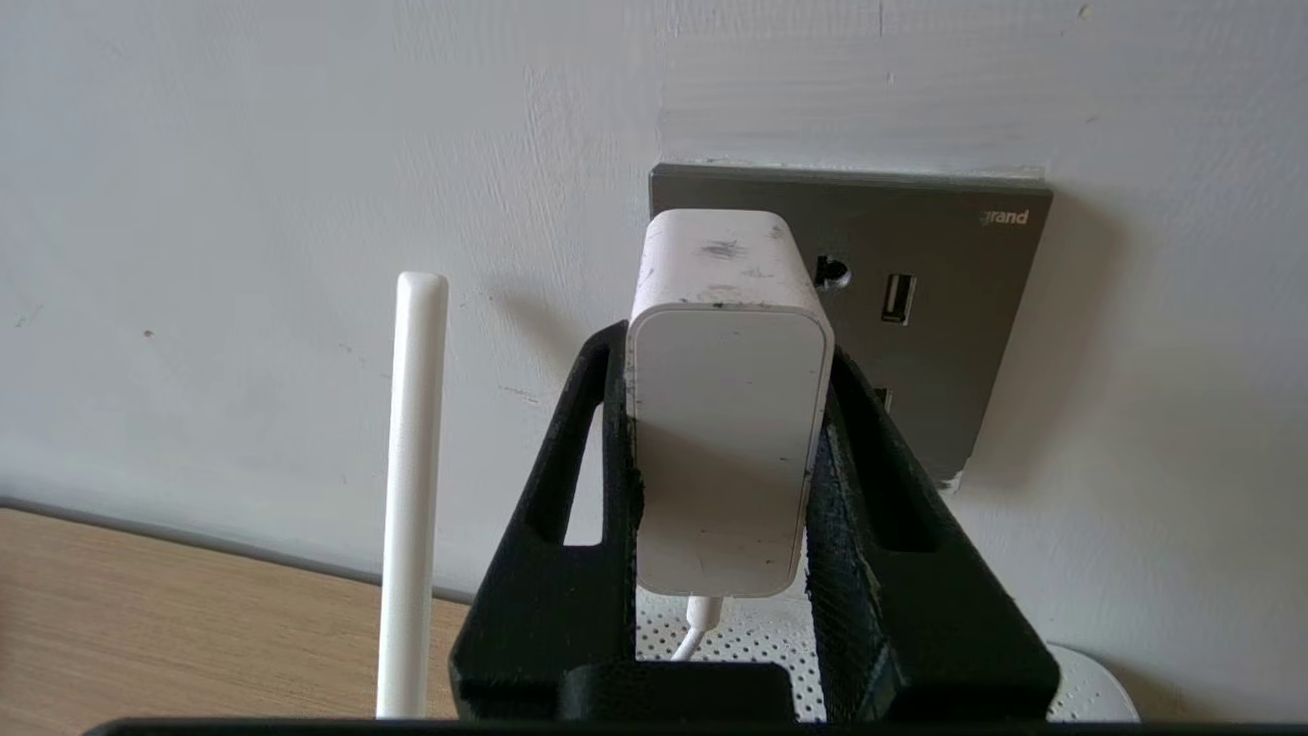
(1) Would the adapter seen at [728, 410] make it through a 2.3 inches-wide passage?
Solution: yes
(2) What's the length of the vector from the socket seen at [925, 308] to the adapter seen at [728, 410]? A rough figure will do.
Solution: 0.07 metres
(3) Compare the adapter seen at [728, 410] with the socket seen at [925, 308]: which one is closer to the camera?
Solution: the adapter
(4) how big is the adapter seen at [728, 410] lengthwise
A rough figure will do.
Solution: 0.07 metres
